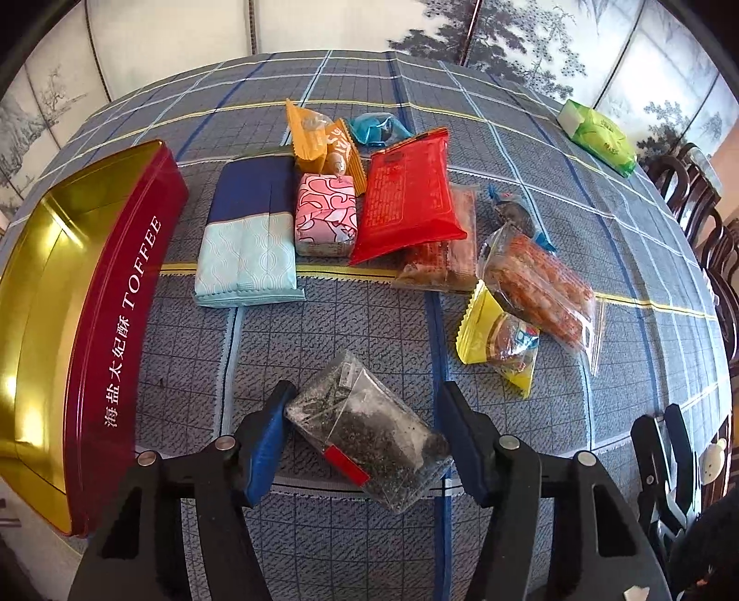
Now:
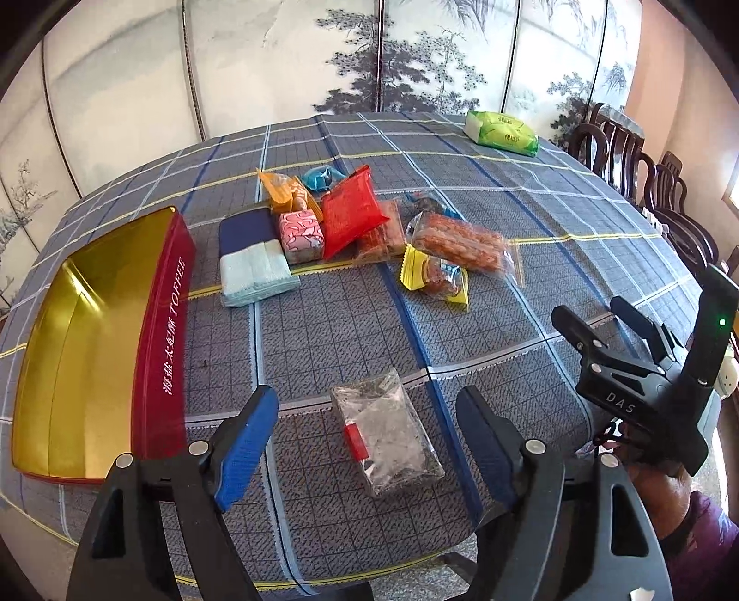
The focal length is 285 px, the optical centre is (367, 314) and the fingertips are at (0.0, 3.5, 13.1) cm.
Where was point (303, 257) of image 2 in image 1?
[320, 252]
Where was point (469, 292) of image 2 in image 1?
[534, 369]
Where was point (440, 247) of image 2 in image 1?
[520, 292]
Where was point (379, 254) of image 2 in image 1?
[434, 279]
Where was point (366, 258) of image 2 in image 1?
[413, 280]
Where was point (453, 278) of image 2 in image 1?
[524, 351]
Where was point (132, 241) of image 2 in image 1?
[114, 176]
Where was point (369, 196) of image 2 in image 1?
[440, 179]
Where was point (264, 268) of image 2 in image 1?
[257, 262]
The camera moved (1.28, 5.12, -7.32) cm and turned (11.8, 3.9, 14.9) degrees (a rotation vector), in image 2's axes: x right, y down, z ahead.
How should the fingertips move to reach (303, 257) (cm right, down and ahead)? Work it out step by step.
Same point in image 1: (320, 252)
Lens distortion: small
With the camera's turn undone = (320, 252) rotated by (-11.8, -3.9, -14.9) degrees = (294, 327)
Shift in y = 327 - 257 = 70 px
Pixels from centre = 327 - 314 = 13 px
Depth = (focal length · move down - pixels from centre · move ahead) / shift = (285 · 5.12 - 13 · (-7.32)) / 70 = (1459.2 - (-95.16)) / 70 = 1554.36 / 70 = 22.2 cm
Right of the camera ≈ -5.2 cm
Down from the camera ≈ -4.6 cm
From the fingertips = (right, down, depth) - fingertips = (-5.2, -4.6, 22.2) - (0.0, 3.5, 13.1) = (-5.2, -8.1, 9.1) cm
Between the fingers? no
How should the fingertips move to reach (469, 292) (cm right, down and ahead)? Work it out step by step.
Same point in image 1: (534, 369)
Lens distortion: large, but it has little effect on this depth
With the camera's turn undone = (534, 369) rotated by (-11.8, -3.9, -14.9) degrees = (532, 385)
Shift in y = 385 - 292 = 93 px
Pixels from centre = 385 - 314 = 71 px
Depth = (focal length · move down - pixels from centre · move ahead) / shift = (285 · 5.12 - 71 · (-7.32)) / 93 = (1459.2 - (-519.72)) / 93 = 1978.92 / 93 = 21.3 cm
Right of the camera ≈ 8.0 cm
Down from the camera ≈ -1.7 cm
From the fingertips = (right, down, depth) - fingertips = (8.0, -1.7, 21.3) - (0.0, 3.5, 13.1) = (8.0, -5.2, 8.2) cm
Between the fingers? no
